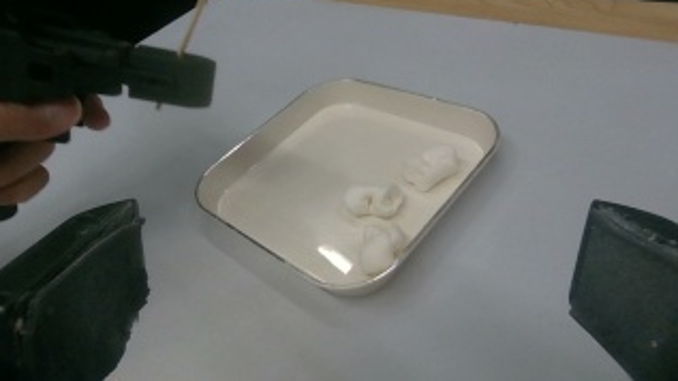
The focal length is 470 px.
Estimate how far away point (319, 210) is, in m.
0.280
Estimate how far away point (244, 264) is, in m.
0.268
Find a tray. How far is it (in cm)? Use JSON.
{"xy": [324, 165], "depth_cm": 31.0}
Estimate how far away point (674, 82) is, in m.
0.284
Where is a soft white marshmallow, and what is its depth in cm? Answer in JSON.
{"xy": [435, 168], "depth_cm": 26.6}
